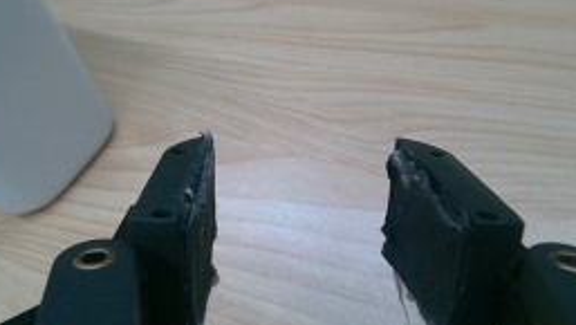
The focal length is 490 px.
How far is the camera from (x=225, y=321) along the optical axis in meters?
0.165

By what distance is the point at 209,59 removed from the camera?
254 millimetres

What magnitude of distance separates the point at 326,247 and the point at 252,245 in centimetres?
2.8

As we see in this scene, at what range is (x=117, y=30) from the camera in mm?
289

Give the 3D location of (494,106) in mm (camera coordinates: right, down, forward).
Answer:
(82, -23, 199)

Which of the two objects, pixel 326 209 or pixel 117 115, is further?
pixel 117 115

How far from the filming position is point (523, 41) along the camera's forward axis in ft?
0.716

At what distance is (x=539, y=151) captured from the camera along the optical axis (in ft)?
0.599

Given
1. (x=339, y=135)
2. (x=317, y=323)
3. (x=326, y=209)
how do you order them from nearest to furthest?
(x=317, y=323), (x=326, y=209), (x=339, y=135)

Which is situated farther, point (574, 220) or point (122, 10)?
point (122, 10)

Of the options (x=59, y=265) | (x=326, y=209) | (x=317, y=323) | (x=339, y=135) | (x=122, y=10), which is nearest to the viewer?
(x=59, y=265)

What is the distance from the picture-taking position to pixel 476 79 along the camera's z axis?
0.209 meters

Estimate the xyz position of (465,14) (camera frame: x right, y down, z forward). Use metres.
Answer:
(0.084, -0.071, 0.237)

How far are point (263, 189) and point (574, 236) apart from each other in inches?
4.29

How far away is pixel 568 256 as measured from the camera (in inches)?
2.84

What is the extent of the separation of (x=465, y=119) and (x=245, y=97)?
0.098 meters

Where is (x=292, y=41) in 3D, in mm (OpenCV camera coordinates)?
(2, -62, 250)

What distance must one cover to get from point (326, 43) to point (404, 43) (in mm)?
38

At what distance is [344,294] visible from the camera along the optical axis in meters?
0.163

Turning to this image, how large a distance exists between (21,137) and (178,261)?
14.6cm

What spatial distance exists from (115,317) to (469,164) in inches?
6.12

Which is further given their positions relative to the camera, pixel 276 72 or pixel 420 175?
pixel 276 72

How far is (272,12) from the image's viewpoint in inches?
10.57
